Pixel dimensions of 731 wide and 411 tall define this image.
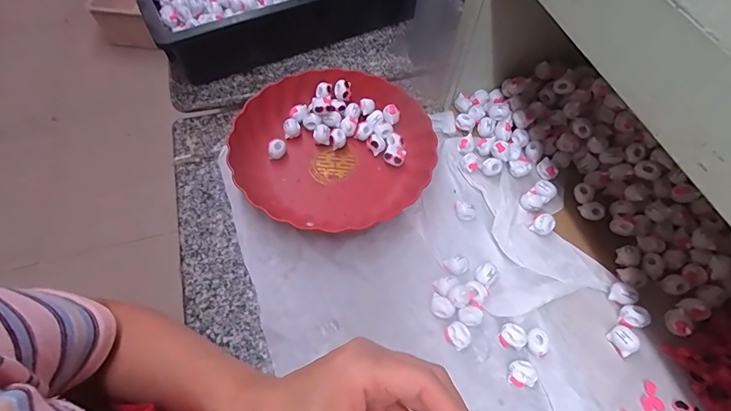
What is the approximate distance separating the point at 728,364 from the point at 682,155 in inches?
11.14

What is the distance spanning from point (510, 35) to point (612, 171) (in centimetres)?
20.6

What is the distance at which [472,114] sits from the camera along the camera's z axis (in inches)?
20.33

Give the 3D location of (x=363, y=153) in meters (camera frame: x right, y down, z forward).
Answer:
(-0.003, -0.070, 0.520)

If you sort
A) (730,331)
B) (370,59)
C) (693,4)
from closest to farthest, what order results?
(693,4) < (730,331) < (370,59)

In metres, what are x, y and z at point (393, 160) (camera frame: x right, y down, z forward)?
(0.036, -0.058, 0.494)

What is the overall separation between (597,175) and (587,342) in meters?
0.204

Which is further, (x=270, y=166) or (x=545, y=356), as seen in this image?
(x=270, y=166)

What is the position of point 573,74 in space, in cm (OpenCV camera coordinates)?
(27.0, -17.0, 50.2)

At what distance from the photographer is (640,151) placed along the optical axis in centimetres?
45.8

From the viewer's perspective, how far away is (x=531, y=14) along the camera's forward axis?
0.456 metres

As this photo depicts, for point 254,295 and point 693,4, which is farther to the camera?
point 254,295

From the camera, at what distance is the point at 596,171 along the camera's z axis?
1.578 ft

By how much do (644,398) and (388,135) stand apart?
390mm

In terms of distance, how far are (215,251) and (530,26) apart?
1.512 feet

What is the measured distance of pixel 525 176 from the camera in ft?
1.595

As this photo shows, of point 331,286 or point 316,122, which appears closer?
point 331,286

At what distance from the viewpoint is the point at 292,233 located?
1.500 ft

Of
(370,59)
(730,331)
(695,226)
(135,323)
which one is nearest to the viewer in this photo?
(135,323)

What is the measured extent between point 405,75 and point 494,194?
25.9cm

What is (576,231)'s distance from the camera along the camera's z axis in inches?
18.02

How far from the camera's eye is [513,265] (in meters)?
0.433

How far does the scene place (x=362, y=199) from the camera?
0.472 m
